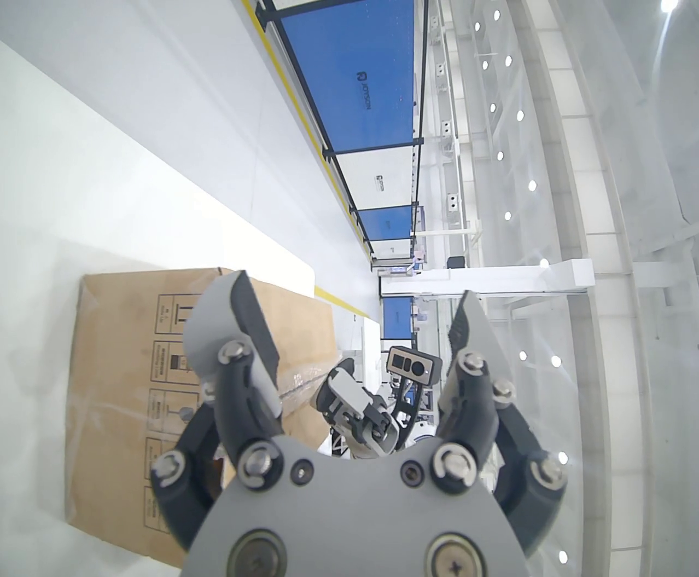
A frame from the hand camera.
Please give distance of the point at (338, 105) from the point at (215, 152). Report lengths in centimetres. approx 155.8 cm
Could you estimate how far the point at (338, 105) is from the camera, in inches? 93.3 in.
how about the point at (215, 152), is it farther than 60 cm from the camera yes
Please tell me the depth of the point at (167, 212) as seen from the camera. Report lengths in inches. I'd say 13.4 in.
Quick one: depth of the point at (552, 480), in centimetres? The depth is 6.2 cm.
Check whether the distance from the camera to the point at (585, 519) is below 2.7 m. no
